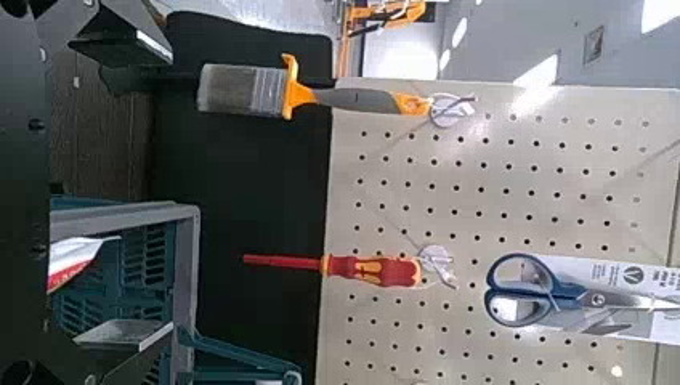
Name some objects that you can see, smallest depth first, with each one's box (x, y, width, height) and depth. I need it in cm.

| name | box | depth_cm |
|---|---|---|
| teal plastic basket | [51, 197, 125, 188] | 34.2 |
| blue scissors | [484, 253, 196, 74] | 34.4 |
| red screwdriver | [244, 253, 178, 34] | 34.8 |
| beige pegboard | [318, 79, 362, 306] | 40.2 |

